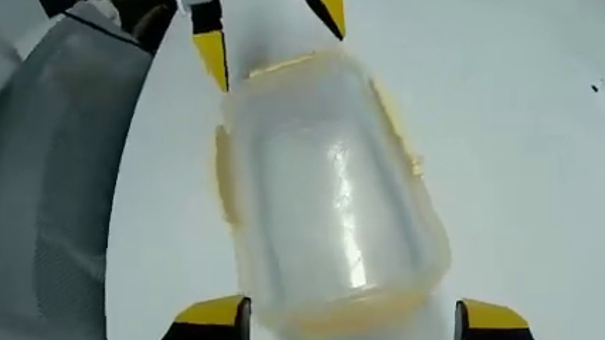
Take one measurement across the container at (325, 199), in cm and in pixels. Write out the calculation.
Real size ≈ 16.7 cm
Opposite edges: (229, 219), (421, 172)
Size in pixels = √((421 - 229)² + (219 - 172)²) = 198 px
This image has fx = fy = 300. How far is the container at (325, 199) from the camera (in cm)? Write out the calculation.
Distance = focal length · real size / size in pixels = 300 · 16.7 / 198 = 25.3 cm
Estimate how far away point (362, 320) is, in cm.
18.7
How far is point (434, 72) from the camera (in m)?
0.30
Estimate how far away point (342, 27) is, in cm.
22.9
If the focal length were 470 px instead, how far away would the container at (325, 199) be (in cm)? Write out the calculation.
Distance = focal length · real size / size in pixels = 470 · 16.7 / 198 = 39.6 cm
